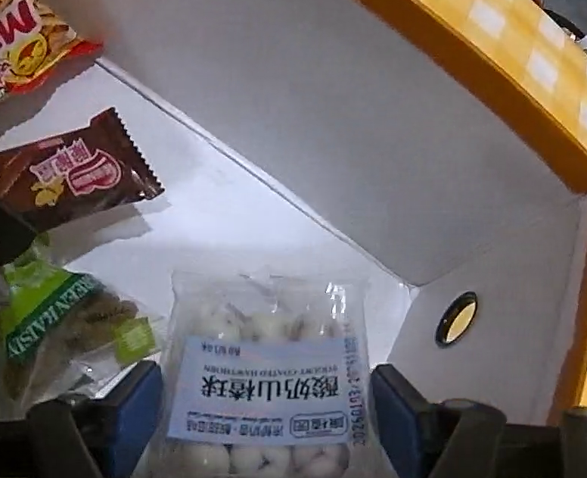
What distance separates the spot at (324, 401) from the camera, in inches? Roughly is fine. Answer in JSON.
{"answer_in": 5}
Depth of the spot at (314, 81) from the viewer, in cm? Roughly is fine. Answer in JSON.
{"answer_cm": 19}
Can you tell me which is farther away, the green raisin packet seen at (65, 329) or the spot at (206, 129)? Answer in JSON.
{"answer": "spot at (206, 129)"}
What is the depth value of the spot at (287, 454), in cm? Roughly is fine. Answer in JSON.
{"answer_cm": 13}
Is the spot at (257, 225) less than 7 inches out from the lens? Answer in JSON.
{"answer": false}
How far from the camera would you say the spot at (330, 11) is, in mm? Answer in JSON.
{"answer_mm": 163}
